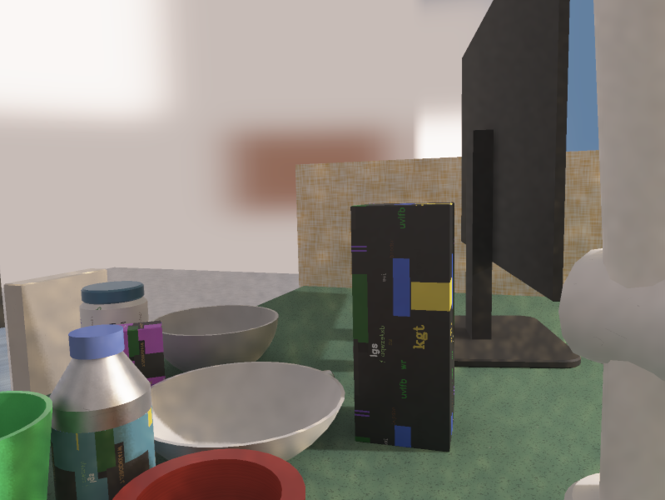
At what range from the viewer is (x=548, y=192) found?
426 mm

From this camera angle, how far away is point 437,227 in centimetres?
38.4

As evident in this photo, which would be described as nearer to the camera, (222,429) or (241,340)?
(222,429)

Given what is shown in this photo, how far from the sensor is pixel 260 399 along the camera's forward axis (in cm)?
47.4

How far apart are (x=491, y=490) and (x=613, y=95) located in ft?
0.861

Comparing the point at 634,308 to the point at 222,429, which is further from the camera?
the point at 222,429

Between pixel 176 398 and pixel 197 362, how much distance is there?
9.9 cm

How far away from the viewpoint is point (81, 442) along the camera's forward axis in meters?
0.284

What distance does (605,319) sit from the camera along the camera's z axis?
248 mm

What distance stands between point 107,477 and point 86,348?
0.074 m

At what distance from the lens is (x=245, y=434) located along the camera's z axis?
0.430 meters

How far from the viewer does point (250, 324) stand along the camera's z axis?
0.667 meters

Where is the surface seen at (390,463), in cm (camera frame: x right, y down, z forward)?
(4.4, 16.2, 38.6)

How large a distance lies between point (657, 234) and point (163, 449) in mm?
316

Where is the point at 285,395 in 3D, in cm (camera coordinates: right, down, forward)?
(-4.3, 13.4, 47.1)

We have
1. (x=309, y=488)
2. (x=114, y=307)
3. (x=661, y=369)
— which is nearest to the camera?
(x=661, y=369)

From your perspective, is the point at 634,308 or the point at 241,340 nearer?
the point at 634,308

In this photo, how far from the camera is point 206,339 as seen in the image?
0.534 m

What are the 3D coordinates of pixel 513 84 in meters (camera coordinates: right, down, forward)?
(0.192, -0.176, 0.543)

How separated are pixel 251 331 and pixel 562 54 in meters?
0.392

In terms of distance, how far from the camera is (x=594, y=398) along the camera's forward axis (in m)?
0.497

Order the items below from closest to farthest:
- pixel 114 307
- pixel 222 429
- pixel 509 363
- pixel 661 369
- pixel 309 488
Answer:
1. pixel 661 369
2. pixel 309 488
3. pixel 222 429
4. pixel 114 307
5. pixel 509 363

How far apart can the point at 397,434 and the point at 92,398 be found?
0.767 feet
